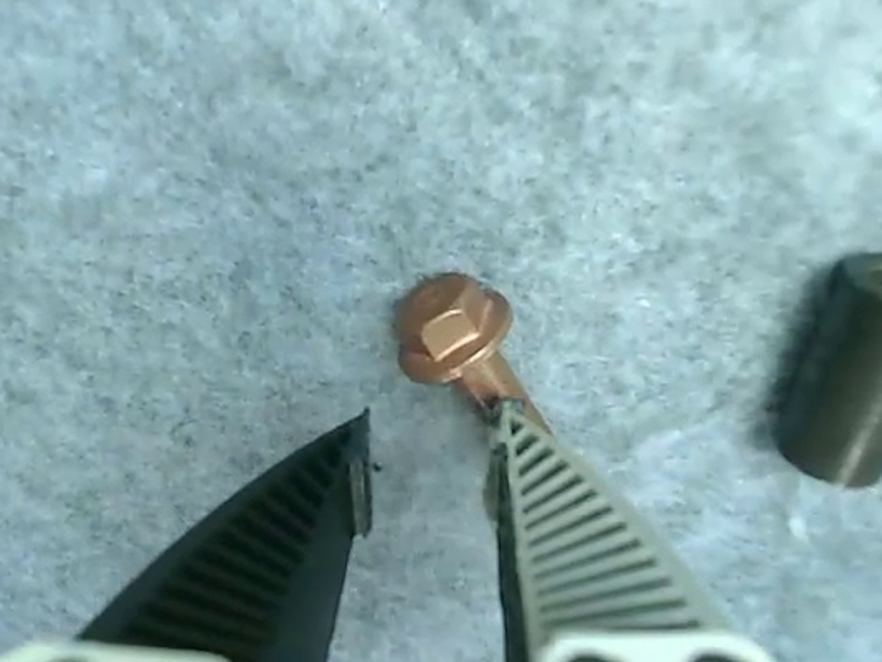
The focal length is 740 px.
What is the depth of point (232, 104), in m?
0.121
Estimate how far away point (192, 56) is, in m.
0.118
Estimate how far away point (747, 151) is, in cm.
11.5
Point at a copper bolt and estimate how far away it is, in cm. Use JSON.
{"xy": [453, 322], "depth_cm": 12.7}
